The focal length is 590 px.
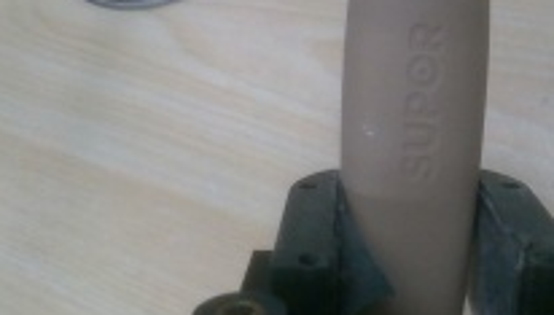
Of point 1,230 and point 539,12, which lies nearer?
point 539,12

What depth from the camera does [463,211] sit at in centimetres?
8.5

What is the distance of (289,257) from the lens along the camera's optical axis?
75 mm

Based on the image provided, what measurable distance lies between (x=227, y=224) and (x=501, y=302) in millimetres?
144

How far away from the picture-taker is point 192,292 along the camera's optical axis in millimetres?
211

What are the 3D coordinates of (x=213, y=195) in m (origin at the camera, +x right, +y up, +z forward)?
(-0.022, -0.014, 0.218)

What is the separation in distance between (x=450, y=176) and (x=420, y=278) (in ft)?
0.054

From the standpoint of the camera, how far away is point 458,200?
8.4cm

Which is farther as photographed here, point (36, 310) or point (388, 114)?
point (36, 310)

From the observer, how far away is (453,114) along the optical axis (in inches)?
3.15

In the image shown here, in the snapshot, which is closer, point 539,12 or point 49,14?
point 539,12

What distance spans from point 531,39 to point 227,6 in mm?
118

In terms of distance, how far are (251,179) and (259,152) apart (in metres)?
0.010

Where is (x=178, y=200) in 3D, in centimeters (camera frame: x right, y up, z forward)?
(-3.6, -1.6, 22.4)

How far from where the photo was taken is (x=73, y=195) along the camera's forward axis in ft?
0.811

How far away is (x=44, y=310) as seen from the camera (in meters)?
0.238

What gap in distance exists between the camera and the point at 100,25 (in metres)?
0.266

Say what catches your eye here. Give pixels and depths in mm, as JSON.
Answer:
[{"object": "tan handle", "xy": [415, 98], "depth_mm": 80}]
